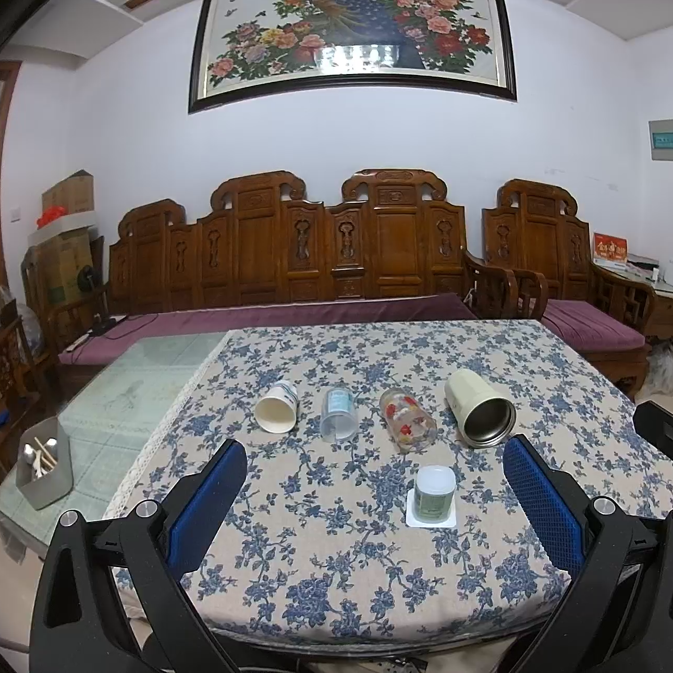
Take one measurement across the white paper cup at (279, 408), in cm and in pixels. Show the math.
True size ~ 6.8 cm
Edges: (264, 394), (295, 422)
Apparent size = sqrt((295 - 264)**2 + (422 - 394)**2) = 42 px
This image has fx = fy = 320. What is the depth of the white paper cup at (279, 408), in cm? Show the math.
Depth = focal length * true size / apparent size = 320 * 6.8 / 42 = 51.8 cm
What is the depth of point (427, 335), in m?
0.869
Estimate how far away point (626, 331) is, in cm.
110.3
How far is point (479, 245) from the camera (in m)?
1.594
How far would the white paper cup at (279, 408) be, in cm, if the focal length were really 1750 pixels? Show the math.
Depth = focal length * true size / apparent size = 1750 * 6.8 / 42 = 283.3 cm
